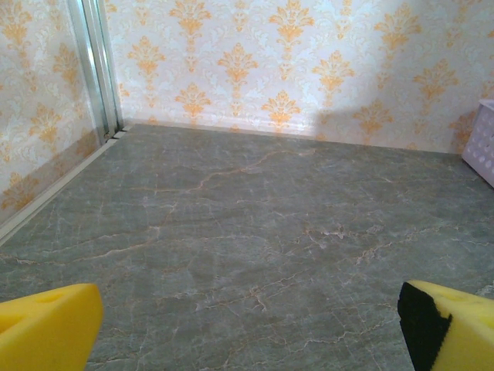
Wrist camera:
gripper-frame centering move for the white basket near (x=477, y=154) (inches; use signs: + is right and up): 12.1, -2.6
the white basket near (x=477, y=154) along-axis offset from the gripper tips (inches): 12.4
